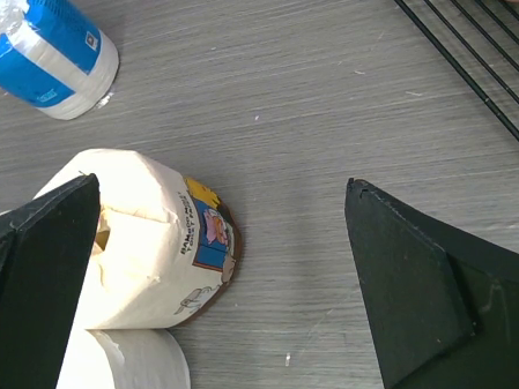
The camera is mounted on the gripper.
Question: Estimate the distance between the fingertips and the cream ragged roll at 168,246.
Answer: I estimate 13.0 centimeters.

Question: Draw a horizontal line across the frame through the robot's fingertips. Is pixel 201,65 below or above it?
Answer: Pixel 201,65 appears above the robot's fingertips in the frame.

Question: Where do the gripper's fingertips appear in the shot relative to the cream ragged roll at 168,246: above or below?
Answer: The gripper's fingertips appear above the cream ragged roll at 168,246 in the shot.

